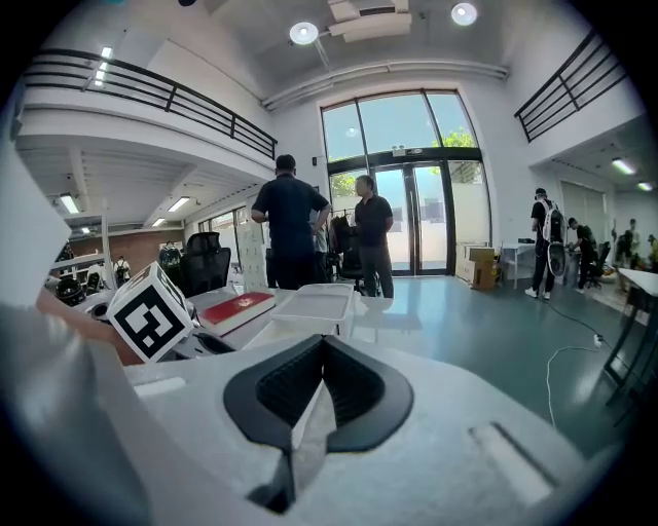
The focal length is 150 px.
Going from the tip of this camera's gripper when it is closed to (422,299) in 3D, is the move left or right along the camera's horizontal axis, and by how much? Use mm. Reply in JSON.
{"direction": "right", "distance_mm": 1332}

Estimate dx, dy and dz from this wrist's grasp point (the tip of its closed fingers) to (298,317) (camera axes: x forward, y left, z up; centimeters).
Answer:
(24.4, 6.1, -8.3)

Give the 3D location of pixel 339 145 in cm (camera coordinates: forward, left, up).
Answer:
(305.2, -27.8, 260.1)

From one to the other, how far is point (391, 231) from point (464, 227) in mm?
1511

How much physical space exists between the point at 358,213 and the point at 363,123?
2795mm

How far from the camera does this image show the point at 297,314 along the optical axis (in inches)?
14.91

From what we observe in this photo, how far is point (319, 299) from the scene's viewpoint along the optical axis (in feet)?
1.522

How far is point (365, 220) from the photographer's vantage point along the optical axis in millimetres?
1639

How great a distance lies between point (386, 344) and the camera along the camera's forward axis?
0.337m

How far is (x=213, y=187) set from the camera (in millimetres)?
3102

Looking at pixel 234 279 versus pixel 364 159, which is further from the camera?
pixel 234 279

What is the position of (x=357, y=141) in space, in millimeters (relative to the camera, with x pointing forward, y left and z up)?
(2910, -655, 2622)

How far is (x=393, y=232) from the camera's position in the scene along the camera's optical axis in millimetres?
3029

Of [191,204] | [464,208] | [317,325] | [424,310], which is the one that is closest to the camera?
[317,325]

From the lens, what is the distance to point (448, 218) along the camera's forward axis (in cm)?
253.9

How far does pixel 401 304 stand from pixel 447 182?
260.0 centimetres

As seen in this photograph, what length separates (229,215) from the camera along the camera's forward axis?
4.302 m

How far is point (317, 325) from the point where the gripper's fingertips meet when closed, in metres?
0.256

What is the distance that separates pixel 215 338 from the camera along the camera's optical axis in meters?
0.189

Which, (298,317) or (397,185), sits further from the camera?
(397,185)

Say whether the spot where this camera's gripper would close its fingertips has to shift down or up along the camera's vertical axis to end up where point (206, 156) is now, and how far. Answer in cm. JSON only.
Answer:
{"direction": "up", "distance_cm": 150.3}

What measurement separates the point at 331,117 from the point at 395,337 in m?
4.506

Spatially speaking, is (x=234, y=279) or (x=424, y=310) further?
(x=234, y=279)

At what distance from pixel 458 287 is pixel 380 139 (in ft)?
10.692

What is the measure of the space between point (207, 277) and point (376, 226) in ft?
5.499

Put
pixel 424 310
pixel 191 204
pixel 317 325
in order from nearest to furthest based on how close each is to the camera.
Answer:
1. pixel 317 325
2. pixel 424 310
3. pixel 191 204

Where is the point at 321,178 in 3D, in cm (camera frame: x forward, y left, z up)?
(306.1, 13.1, 173.1)
